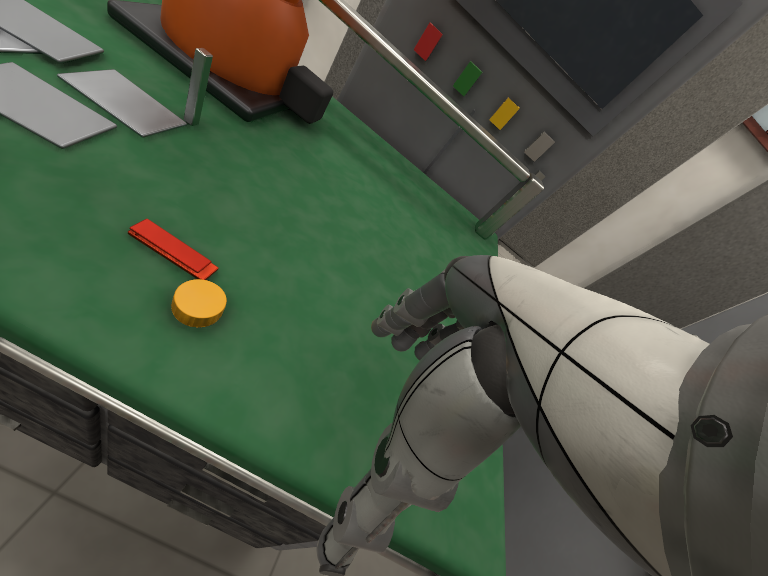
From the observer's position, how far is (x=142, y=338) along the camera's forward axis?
32.1cm

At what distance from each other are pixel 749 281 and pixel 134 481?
471.5 centimetres

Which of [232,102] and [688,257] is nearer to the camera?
[232,102]

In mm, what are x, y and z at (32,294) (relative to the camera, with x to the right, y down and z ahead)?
(-325, 6, 292)

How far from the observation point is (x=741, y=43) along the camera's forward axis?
2.145 metres

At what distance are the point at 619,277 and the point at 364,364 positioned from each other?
384.1 cm

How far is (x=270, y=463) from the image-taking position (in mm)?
325

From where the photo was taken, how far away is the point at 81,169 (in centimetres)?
38.6

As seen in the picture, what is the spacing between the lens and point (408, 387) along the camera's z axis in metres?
0.096

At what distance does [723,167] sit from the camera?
2.662 metres

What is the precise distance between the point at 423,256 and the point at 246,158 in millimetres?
408

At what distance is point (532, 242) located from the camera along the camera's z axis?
11.039 feet

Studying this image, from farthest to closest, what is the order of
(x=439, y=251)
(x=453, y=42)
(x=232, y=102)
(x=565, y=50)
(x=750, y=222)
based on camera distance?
1. (x=750, y=222)
2. (x=453, y=42)
3. (x=565, y=50)
4. (x=439, y=251)
5. (x=232, y=102)

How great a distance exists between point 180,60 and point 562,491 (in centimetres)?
138.8

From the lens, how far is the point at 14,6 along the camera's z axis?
45.5 cm

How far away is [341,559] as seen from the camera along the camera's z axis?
0.123 m

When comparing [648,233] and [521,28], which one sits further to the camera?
[648,233]

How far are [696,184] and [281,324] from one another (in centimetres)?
385.7

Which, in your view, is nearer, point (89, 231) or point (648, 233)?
point (89, 231)

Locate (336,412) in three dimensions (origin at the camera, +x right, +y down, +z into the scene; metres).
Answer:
(-0.059, 0.155, 0.394)

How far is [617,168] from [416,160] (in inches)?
99.47

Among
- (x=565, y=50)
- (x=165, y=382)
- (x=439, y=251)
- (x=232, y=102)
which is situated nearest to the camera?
(x=165, y=382)

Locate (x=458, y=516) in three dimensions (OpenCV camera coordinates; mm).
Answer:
(96, 295, 407)
